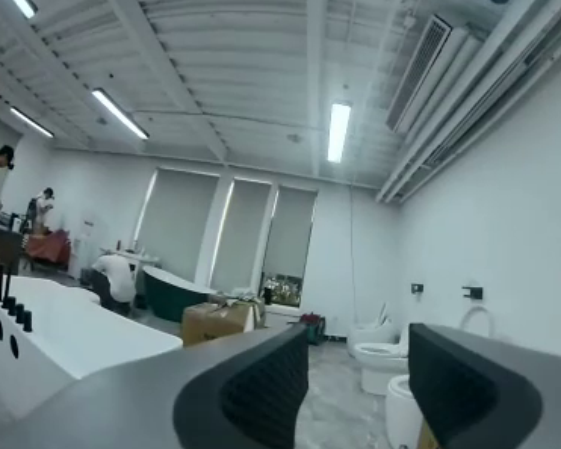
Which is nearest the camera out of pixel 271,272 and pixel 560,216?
Closer: pixel 560,216

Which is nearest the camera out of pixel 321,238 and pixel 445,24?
Closer: pixel 445,24

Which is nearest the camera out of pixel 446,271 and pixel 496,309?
Closer: pixel 496,309

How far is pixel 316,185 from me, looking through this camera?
Approximately 4.08 metres.

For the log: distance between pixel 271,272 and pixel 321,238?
Looks like 1.04 metres.

